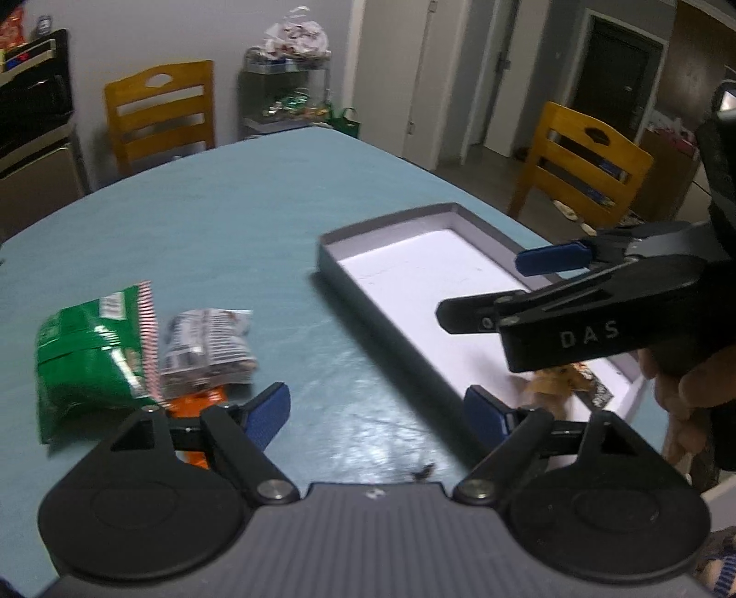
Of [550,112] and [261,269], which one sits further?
[550,112]

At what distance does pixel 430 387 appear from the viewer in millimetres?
258

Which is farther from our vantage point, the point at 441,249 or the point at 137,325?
the point at 441,249

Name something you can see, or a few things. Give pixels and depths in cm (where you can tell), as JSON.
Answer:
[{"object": "green bag", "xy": [87, 354], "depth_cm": 17.1}, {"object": "shallow grey tray", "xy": [391, 220], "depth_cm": 37.8}, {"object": "silver-white packet", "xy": [207, 349], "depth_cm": 22.9}, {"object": "brown-gold wrapped snack", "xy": [558, 382], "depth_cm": 22.4}, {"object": "orange packet", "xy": [198, 399]}]

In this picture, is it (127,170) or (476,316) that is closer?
(476,316)

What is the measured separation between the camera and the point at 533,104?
112.96 inches

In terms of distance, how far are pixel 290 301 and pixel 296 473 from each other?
163 mm

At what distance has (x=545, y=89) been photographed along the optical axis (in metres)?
2.815

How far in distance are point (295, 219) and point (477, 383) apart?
292mm

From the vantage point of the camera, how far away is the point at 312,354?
27.8 cm

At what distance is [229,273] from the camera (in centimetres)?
33.4

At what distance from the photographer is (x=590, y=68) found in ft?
8.364

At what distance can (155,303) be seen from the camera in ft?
0.954

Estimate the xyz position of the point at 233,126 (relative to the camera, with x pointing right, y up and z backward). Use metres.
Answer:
(-0.639, 0.811, -1.319)

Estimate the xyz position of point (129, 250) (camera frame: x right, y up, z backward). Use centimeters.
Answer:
(-30.1, 6.6, -34.1)

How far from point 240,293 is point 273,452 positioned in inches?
6.45

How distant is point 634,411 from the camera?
244 millimetres

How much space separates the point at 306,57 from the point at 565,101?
337.9 centimetres
